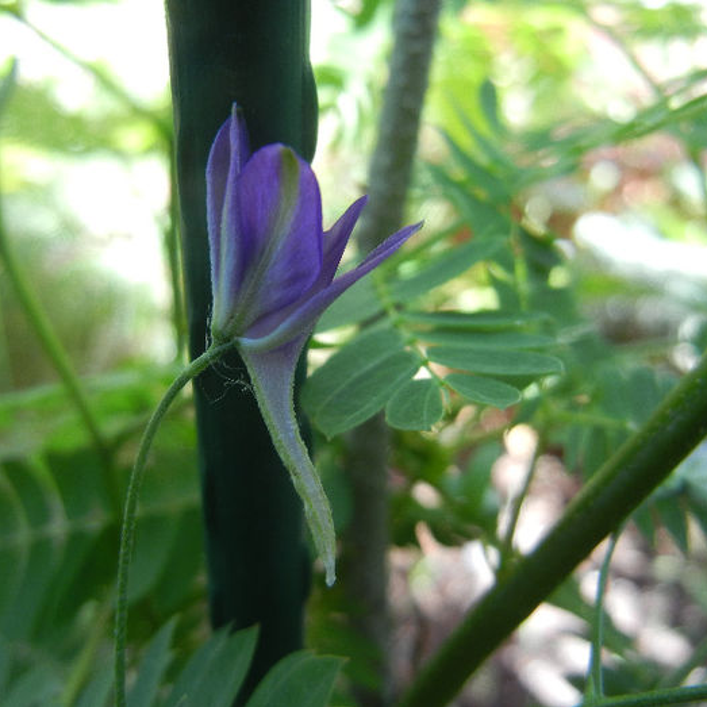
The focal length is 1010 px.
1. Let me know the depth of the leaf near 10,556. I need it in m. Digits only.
0.130
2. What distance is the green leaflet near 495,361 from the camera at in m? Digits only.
0.091
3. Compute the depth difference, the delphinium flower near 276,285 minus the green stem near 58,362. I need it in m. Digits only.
-0.052
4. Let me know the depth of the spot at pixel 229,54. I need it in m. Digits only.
0.073
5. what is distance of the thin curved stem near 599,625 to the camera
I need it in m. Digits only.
0.085
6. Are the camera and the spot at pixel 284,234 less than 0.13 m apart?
yes
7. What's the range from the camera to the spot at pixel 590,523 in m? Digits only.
0.084
